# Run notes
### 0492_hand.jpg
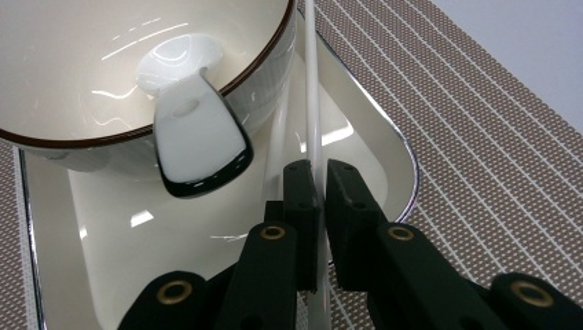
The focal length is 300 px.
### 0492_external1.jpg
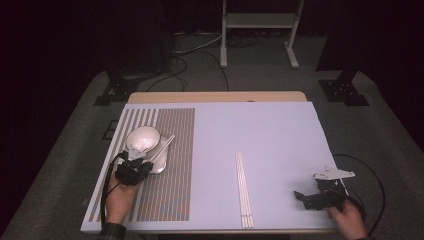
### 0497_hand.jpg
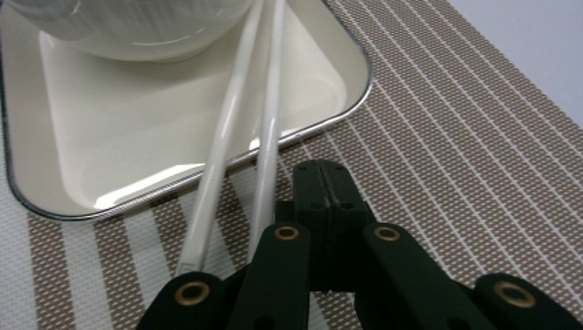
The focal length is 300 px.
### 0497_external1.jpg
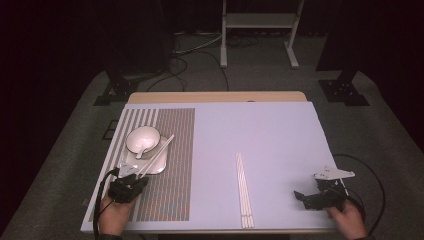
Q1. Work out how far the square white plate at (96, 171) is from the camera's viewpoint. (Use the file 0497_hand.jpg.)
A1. About 128 millimeters from the camera.

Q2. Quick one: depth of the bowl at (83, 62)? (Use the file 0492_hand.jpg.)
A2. 130 millimeters, roughly.

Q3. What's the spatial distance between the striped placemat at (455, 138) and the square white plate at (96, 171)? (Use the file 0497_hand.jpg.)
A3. 163 millimeters or so.

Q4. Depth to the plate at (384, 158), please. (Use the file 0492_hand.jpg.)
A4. It's 135 millimeters away.

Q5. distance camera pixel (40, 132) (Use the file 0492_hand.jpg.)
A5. That's 102 millimeters.

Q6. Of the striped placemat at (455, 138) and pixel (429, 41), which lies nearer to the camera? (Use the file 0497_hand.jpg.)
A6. Should be the striped placemat at (455, 138).

